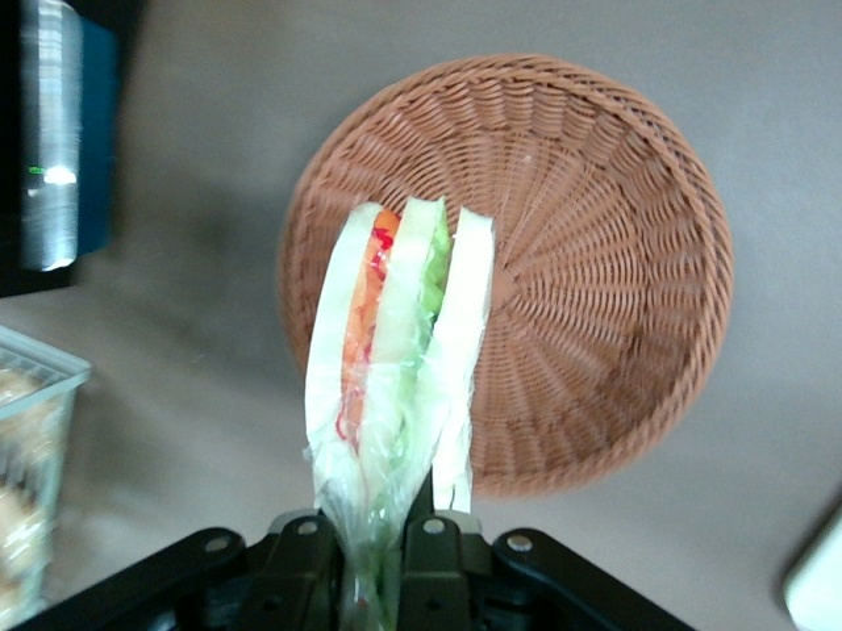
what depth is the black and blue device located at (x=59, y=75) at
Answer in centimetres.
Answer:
28.5 cm
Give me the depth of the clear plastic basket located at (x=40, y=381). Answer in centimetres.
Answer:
44.5 cm
